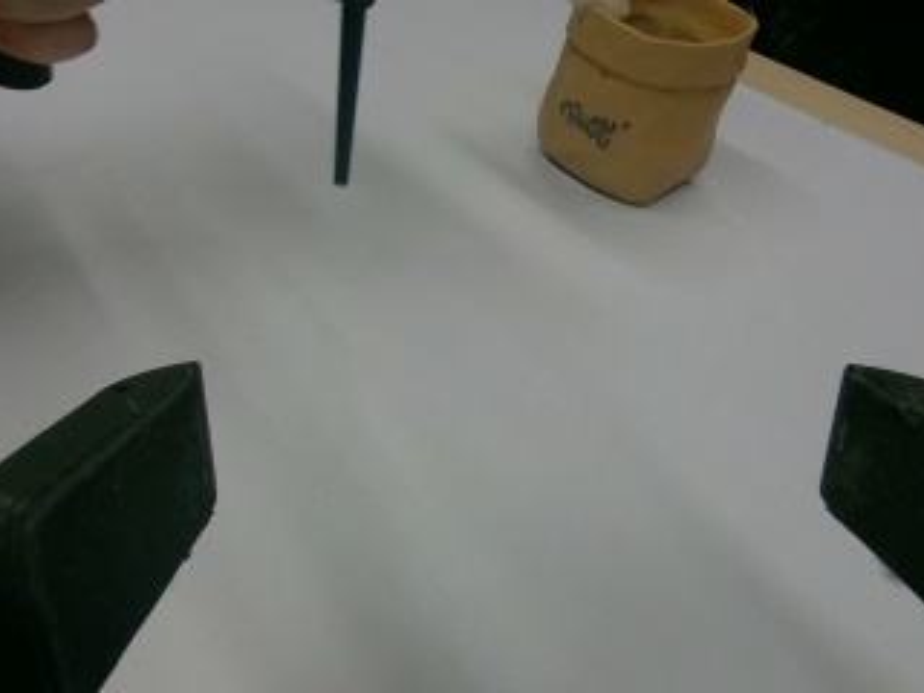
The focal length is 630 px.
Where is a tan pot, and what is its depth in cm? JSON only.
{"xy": [651, 64], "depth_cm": 25.0}
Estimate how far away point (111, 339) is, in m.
0.23
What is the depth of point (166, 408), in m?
0.08
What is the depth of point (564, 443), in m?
0.20
